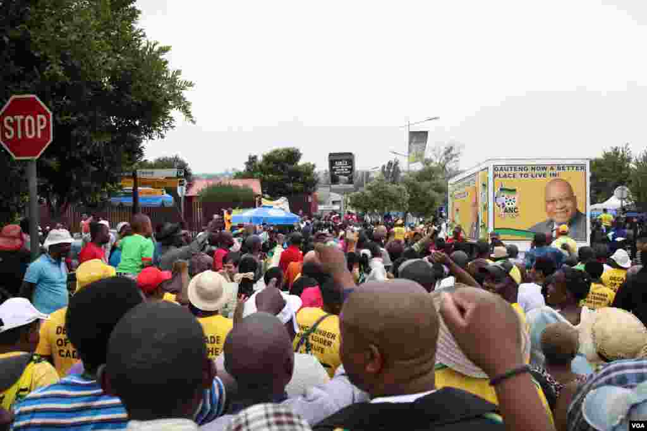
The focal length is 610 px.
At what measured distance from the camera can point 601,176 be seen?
6369 cm

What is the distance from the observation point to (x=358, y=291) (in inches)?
73.5

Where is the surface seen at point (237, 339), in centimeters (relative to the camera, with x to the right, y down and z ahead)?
(-33, 48, 238)

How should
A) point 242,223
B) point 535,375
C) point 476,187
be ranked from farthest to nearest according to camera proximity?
point 242,223, point 476,187, point 535,375

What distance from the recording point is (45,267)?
6.13 m

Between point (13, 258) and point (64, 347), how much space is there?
3.52 metres

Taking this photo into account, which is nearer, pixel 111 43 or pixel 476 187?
pixel 111 43

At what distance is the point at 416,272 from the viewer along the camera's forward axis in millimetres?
5215

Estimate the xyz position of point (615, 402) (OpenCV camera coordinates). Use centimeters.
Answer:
(105, 68, 222)

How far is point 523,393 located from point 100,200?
1046 cm

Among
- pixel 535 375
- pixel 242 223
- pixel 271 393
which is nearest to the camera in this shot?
pixel 271 393

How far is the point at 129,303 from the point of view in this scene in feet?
8.33

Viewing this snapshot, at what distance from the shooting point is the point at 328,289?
4020 mm

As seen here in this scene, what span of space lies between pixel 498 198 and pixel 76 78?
11.5 meters

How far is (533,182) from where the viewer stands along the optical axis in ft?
53.2

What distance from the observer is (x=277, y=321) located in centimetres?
257

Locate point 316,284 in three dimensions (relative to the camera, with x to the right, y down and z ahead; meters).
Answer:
(-0.07, 0.72, 6.45)

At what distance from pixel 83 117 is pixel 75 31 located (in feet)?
4.02

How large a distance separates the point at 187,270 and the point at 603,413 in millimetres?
5390

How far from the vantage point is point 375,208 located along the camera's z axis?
41.8 m

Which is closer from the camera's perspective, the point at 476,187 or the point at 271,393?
the point at 271,393

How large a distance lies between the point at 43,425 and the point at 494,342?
1.62 m
